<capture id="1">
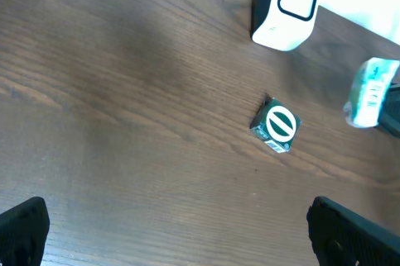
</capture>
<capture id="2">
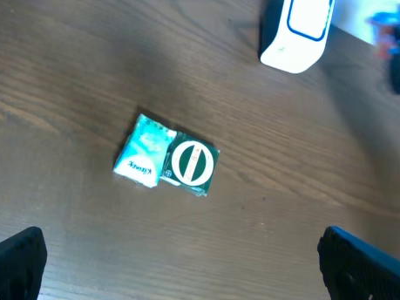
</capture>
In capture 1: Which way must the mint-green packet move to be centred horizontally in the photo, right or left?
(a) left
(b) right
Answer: a
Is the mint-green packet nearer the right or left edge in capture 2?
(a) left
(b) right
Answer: a
